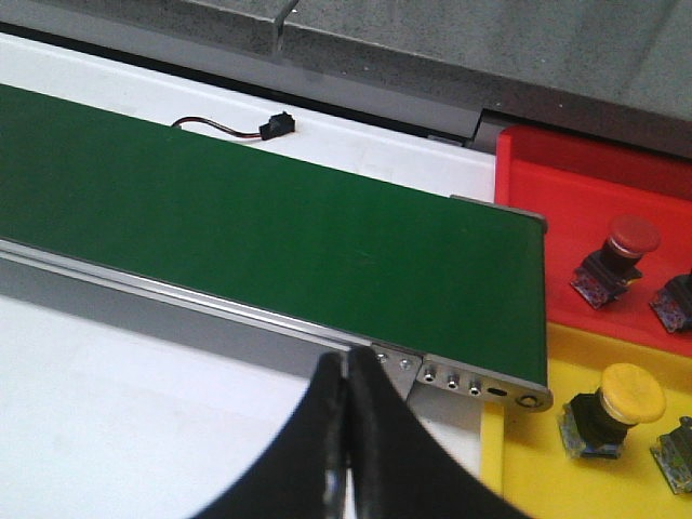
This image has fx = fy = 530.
- Point (277,316): less than 20 cm from camera?
- No
- In three-dimensional space, how far apart are point (579,424) and point (100,399)? Reply in plain English.
- The distance of point (579,424) from point (100,399) is about 31.7 cm.
- Give the depth of point (61,480) relative to the camera. Reply in plain English.
- The depth of point (61,480) is 32.1 cm.
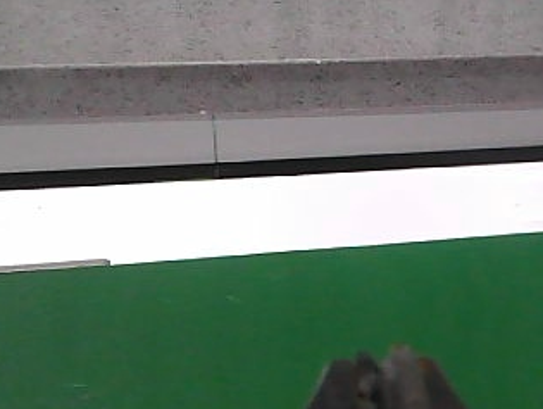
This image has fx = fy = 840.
- Point (454,163): less than 100 cm from camera?
- Yes
- In three-dimensional space, how far apart are point (347,256) and point (478,228)? Reply in plain English.
- The distance of point (347,256) from point (478,228) is about 16.3 cm.
- Give the depth of point (59,240) relative to the camera. Reply in plain English.
- The depth of point (59,240) is 58.1 cm.
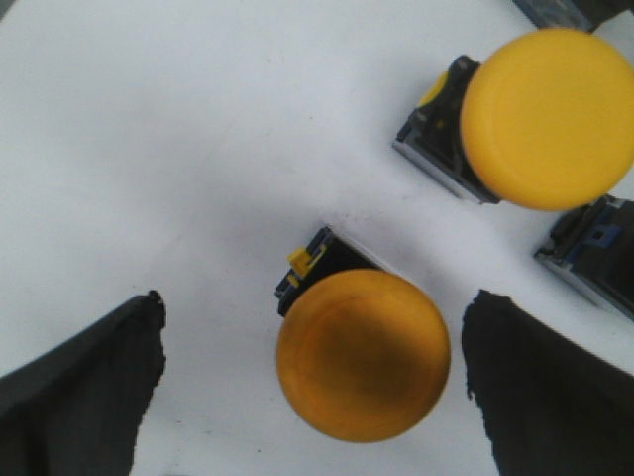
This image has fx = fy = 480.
- Point (317,396): less than 20 cm from camera?
- Yes
- In three-dimensional space, how far apart are point (79,378) and point (260,67)? Reply in plain English.
- The distance of point (79,378) from point (260,67) is about 12.3 cm.
- Give the depth of point (271,143) relative to the camera. Reply in plain English.
- The depth of point (271,143) is 17.4 cm.
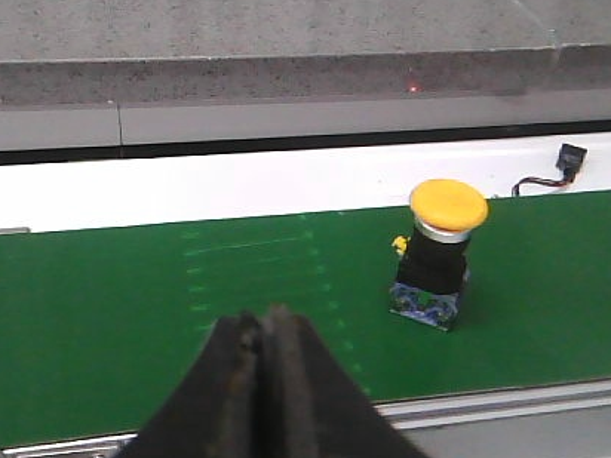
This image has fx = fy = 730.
- Point (503,366): less than 50 cm from camera?
- Yes
- In three-dimensional space, how far apart are point (424,328) and point (503,366)? Reply in plain English.
- The distance of point (424,328) from point (503,366) is about 4.3 cm.
- Give the depth of point (447,372) relative to the camera. Reply in plain English.
- The depth of point (447,372) is 37.5 cm.
